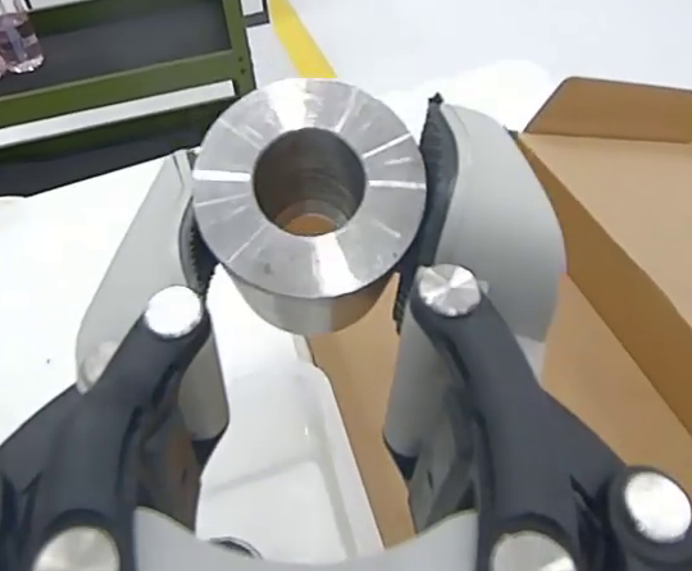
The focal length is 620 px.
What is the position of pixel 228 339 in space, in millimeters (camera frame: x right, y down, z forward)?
(-91, 38, 472)

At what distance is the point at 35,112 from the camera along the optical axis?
0.952m

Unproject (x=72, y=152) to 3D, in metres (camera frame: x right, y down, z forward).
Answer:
(-0.608, -0.286, 1.295)

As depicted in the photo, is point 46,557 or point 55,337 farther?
point 55,337

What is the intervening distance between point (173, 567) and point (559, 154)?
0.456m

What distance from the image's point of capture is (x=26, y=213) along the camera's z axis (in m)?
0.577

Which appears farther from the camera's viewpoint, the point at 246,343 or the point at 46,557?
the point at 246,343

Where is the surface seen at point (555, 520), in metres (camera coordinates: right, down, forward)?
(0.021, 0.024, 0.069)

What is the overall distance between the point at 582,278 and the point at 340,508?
228mm

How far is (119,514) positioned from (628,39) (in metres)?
1.898

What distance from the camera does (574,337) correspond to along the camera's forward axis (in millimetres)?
438

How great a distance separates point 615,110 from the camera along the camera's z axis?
1.599ft

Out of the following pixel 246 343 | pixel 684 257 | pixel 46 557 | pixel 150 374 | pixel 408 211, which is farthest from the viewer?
pixel 246 343

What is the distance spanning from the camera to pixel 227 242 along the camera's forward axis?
4.09 inches

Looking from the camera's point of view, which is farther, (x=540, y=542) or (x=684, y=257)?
(x=684, y=257)

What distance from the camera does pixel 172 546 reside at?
0.067 meters

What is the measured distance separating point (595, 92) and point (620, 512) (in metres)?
0.462

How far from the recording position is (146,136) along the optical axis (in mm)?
1308

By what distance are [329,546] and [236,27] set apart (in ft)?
2.674

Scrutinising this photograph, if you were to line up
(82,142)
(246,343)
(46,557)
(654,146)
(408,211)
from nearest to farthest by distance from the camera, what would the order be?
(46,557)
(408,211)
(246,343)
(654,146)
(82,142)

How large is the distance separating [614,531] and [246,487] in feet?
1.182

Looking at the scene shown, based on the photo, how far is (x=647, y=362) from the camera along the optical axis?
0.411 metres

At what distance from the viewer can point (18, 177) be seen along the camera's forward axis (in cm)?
126.6
